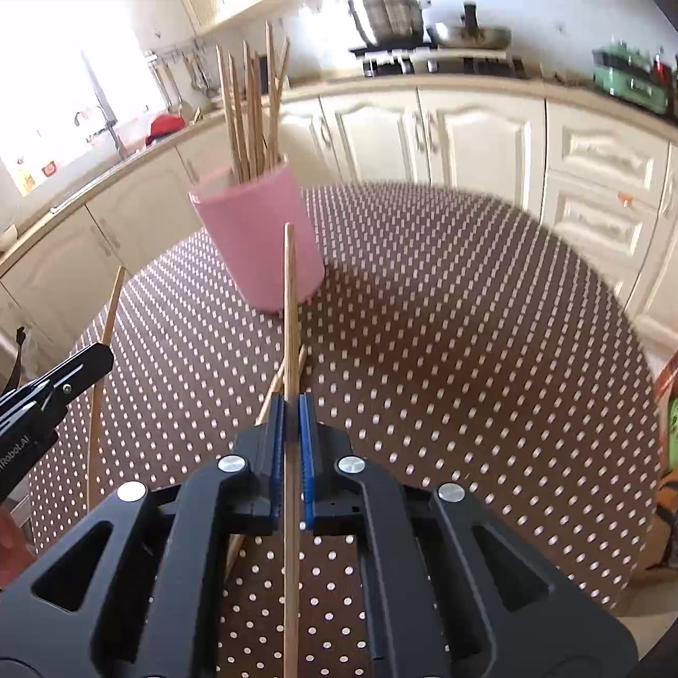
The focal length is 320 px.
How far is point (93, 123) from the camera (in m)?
1.102
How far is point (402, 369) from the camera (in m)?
0.195
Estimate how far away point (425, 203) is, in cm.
32.0
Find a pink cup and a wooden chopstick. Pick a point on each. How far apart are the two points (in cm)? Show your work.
Pink cup: pixel (244, 217), depth ≈ 21.1 cm
Wooden chopstick: pixel (290, 533), depth ≈ 9.8 cm
Difference in the image plane ≈ 15.1 cm
Depth difference = 21.1 - 9.8 = 11.3 cm
Distance = √(difference in the image plane² + depth difference²) = √(15.1² + 11.3²) = 18.9 cm
